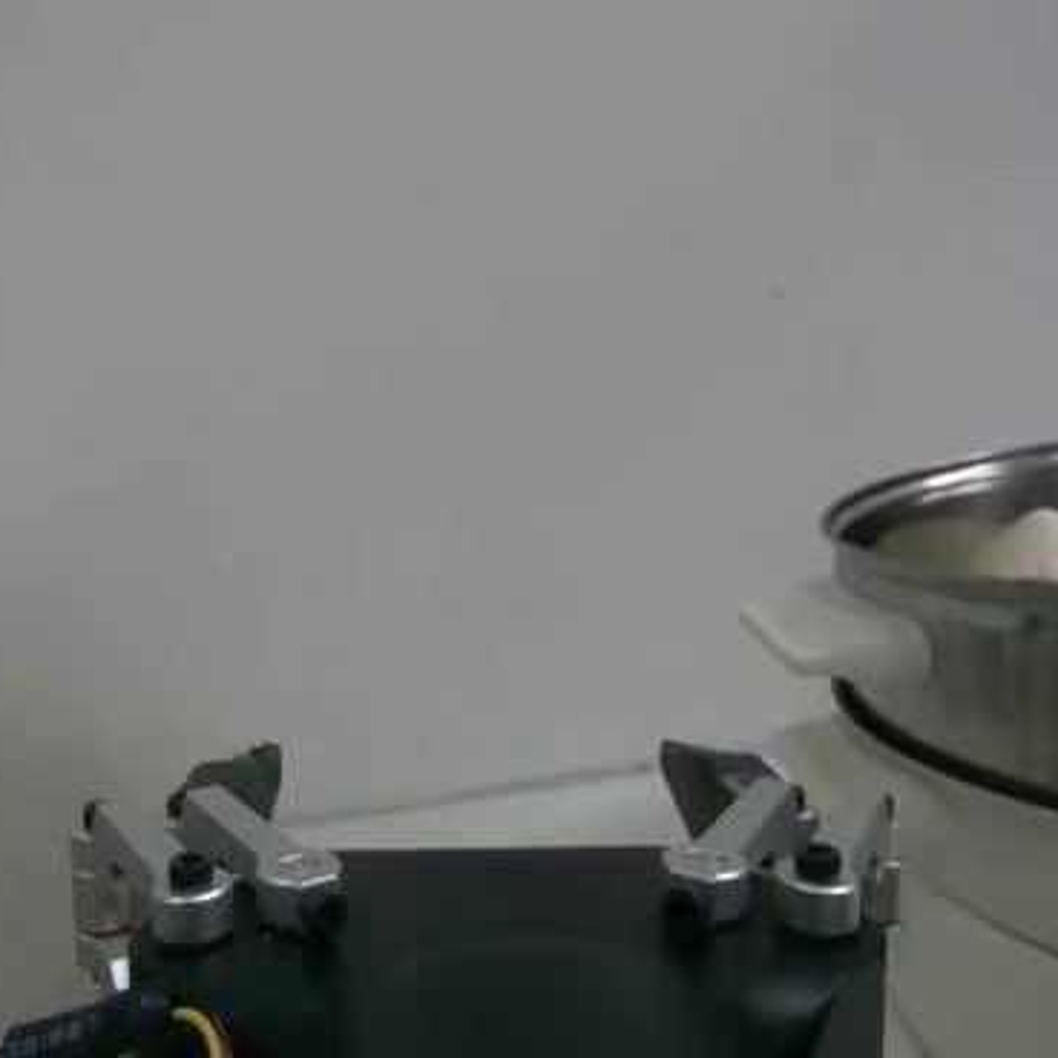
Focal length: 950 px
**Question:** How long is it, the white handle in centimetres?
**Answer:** 7.3 cm

